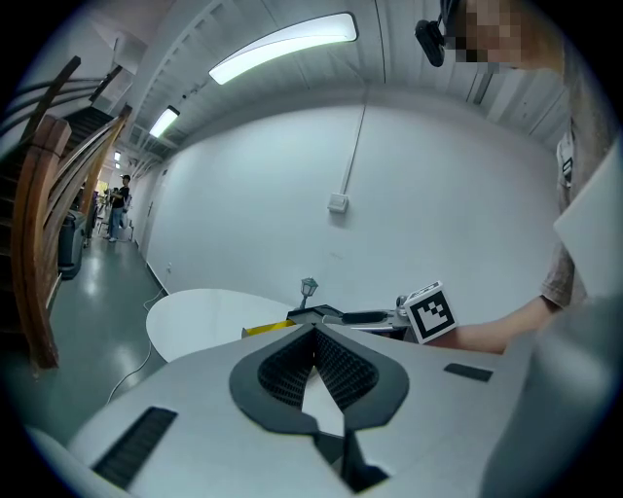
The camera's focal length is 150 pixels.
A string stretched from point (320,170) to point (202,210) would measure 116.6 centimetres.
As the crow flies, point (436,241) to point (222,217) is 142.3 centimetres.
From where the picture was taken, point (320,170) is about 82.0 centimetres away.
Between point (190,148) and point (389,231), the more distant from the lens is point (190,148).
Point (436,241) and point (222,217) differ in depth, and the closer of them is point (436,241).
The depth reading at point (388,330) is 19.0 centimetres.
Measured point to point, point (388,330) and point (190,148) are 311.1 centimetres apart.
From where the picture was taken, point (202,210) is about 120.3 centimetres away.
